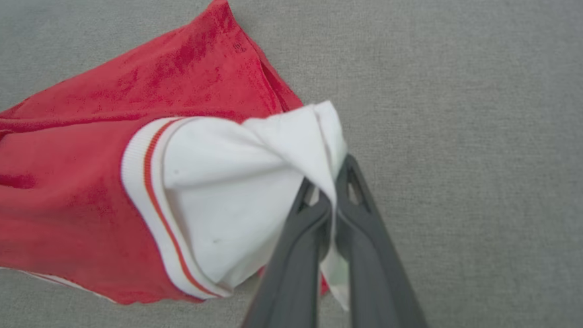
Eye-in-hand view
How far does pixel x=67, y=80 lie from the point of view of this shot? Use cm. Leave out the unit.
30.8
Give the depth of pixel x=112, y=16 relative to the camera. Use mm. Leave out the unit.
368
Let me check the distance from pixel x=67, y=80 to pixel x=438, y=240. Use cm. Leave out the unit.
34.1
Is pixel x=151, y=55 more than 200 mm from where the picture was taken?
Yep.
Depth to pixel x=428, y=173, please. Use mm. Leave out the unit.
218
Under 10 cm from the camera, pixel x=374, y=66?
Nope.
